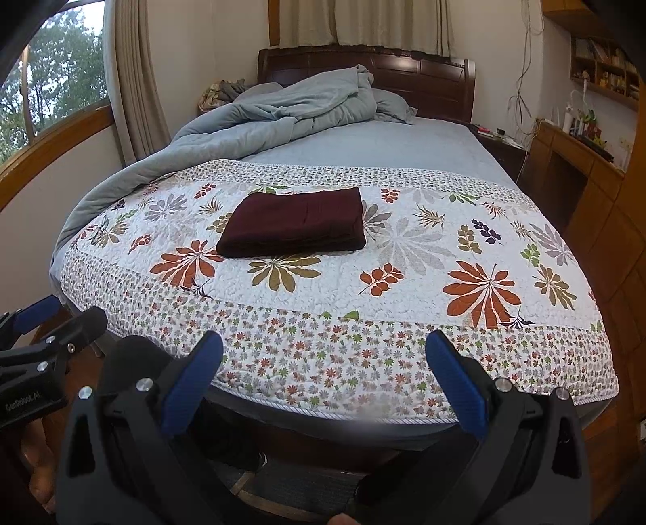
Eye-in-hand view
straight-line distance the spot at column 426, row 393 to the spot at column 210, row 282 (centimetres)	42.5
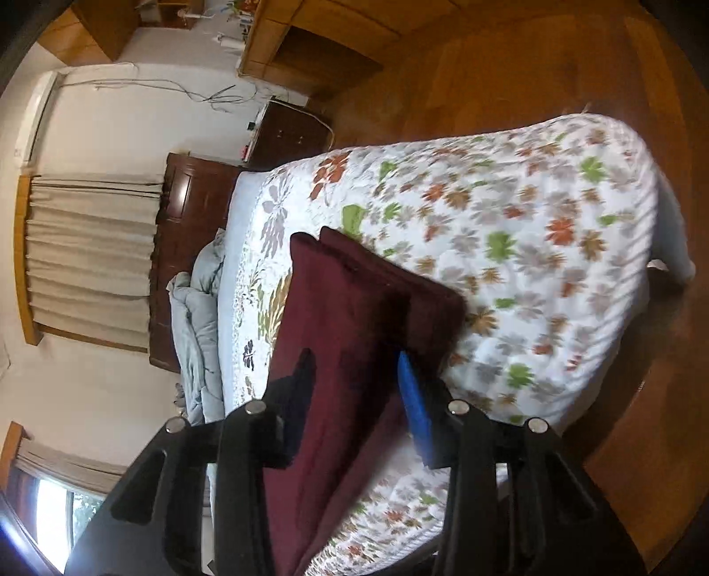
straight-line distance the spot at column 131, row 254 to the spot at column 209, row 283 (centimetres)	80.4
